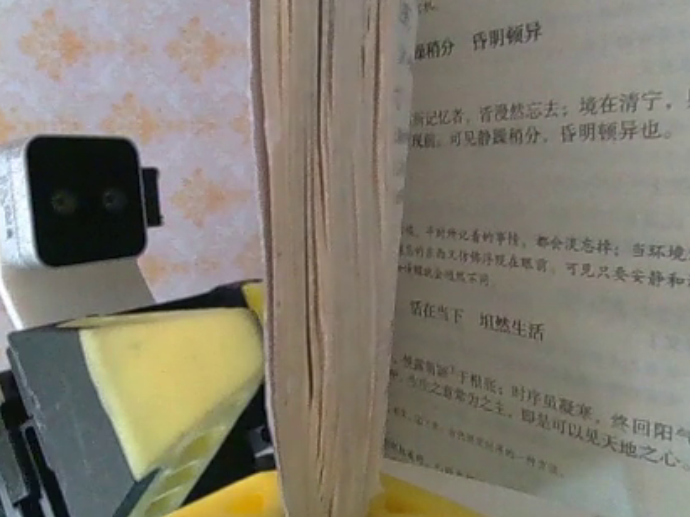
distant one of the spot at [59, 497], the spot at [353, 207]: the spot at [59, 497]
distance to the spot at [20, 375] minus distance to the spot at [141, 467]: 1.1 in
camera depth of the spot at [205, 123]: 24.9 in
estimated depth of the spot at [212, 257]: 26.6 in
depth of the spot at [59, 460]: 6.3 in
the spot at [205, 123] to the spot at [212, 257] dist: 5.4 in
